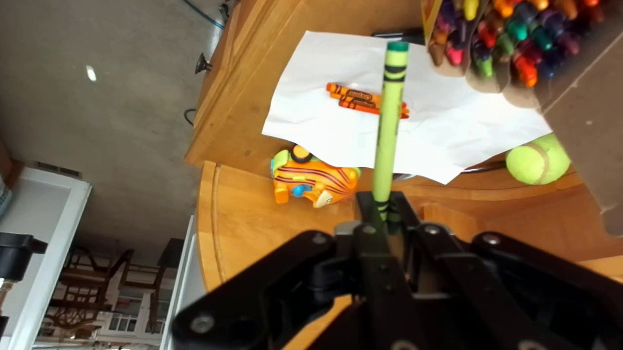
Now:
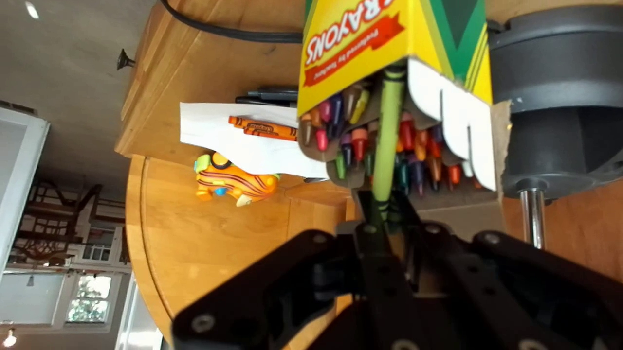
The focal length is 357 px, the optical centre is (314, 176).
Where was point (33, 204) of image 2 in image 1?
[67, 271]
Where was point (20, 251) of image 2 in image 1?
[49, 321]
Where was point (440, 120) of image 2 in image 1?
out of view
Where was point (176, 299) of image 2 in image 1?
hidden
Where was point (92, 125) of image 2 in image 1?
[131, 186]
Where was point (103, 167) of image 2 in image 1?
[136, 231]
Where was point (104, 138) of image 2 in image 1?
[141, 199]
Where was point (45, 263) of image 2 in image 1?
[72, 336]
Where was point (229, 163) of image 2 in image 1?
[310, 156]
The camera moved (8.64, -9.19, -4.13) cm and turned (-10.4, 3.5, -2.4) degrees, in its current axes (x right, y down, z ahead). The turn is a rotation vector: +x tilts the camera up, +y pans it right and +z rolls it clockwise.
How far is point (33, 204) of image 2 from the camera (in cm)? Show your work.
In image 1: (67, 271)
Lens distortion: small
Without the rotation = (67, 271) rotated by (10.4, -3.5, 2.4) degrees = (39, 196)
Parallax in y = 196 − 204 = -8 px, too small to triangulate
Depth by eye ≈ 410.0 cm
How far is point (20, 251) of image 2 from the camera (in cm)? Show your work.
In image 1: (49, 321)
Lens distortion: small
Without the rotation = (49, 321) rotated by (10.4, -3.5, 2.4) degrees = (24, 244)
Parallax in y = 244 − 251 = -7 px, too small to triangulate
Depth by eye ≈ 422.9 cm
